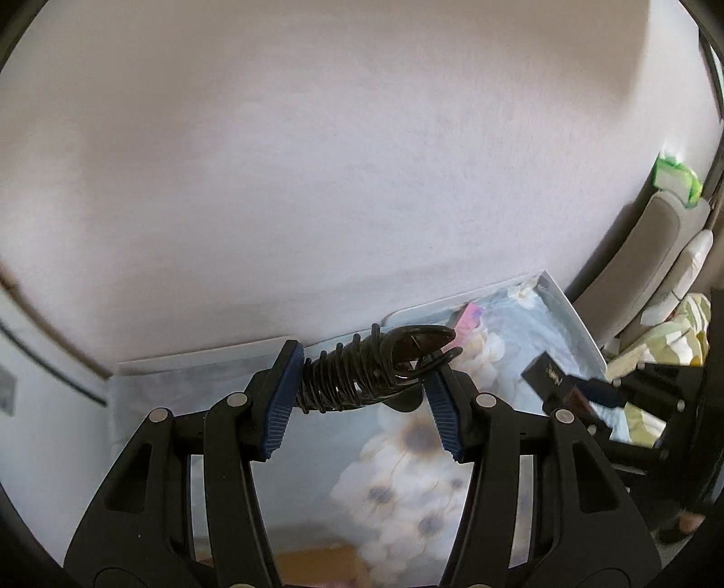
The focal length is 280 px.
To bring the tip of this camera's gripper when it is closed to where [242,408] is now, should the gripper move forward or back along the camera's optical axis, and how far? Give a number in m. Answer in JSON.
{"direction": "back", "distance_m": 0.057}

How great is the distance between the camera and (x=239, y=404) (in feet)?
0.25

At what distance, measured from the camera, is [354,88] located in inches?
6.04

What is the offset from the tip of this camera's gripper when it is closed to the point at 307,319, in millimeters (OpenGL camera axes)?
(-62, 0, -192)

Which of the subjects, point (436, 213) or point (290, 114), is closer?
point (290, 114)

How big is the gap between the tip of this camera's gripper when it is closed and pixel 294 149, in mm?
148

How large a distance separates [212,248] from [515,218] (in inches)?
13.44

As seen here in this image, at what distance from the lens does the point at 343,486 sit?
220 millimetres

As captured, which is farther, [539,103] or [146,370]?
[146,370]

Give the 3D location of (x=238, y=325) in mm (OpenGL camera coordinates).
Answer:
(-139, -41, -295)

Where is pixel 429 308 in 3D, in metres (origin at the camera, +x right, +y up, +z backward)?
(0.085, -0.024, -0.331)

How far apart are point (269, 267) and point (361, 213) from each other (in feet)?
0.33

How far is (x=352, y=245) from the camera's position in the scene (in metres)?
0.27

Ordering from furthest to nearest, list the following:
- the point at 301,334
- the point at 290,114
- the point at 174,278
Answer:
the point at 301,334, the point at 174,278, the point at 290,114

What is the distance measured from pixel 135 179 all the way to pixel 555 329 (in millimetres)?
508

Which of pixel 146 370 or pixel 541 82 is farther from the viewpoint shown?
pixel 146 370

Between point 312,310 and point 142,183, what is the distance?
224 mm

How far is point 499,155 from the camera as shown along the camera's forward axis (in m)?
0.23

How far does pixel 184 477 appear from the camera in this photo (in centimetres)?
5.5

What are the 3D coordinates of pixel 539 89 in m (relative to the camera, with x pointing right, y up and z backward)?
(0.175, 0.195, -0.176)

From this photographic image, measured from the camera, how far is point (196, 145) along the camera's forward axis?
5.73 inches

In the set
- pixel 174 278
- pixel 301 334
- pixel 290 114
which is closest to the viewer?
pixel 290 114

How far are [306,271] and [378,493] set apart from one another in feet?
0.76

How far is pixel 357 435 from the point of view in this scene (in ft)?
0.83

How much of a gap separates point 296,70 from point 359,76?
43 millimetres

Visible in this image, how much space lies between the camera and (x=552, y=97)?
0.18m

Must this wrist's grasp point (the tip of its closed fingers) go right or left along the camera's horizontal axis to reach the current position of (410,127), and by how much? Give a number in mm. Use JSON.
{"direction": "right", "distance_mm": 40}
